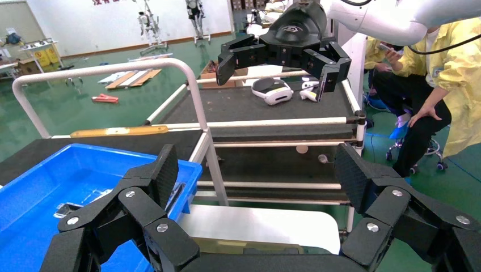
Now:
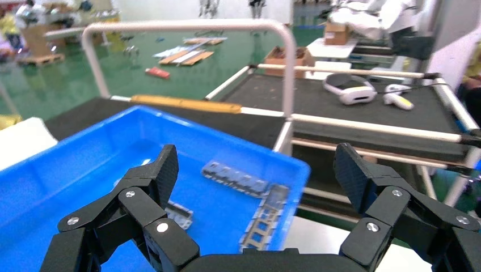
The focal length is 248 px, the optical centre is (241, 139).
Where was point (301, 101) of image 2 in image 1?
[234, 108]
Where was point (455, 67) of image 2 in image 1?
[356, 58]
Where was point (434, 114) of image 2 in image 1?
[336, 102]
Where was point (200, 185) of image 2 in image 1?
hidden
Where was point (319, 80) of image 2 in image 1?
[249, 87]
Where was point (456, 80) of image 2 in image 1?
[359, 68]
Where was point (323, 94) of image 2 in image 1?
[252, 99]
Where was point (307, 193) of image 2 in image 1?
[253, 187]
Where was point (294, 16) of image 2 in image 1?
[234, 23]
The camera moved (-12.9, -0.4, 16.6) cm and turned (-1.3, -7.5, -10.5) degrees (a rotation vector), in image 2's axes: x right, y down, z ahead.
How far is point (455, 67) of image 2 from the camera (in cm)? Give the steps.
Match in image 1: (356, 58)
Lens distortion: small
Without the rotation = (356, 58) rotated by (1.3, 7.5, 10.5) degrees = (414, 73)
Disparity in x = 414 − 455 = -41 px
Pixels from centre = 414 − 241 = 173 px
Depth = (focal length × move right − pixels from centre × move ahead) / disparity = (248 × (-12.9) − 173 × 16.6) / (-41) = (-3199.2 − 2871.8) / (-41) = -6071 / (-41) = 148.1 cm
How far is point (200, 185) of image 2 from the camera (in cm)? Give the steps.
Match in image 1: hidden, so can't triangulate
Estimated depth ≈ 42.3 cm
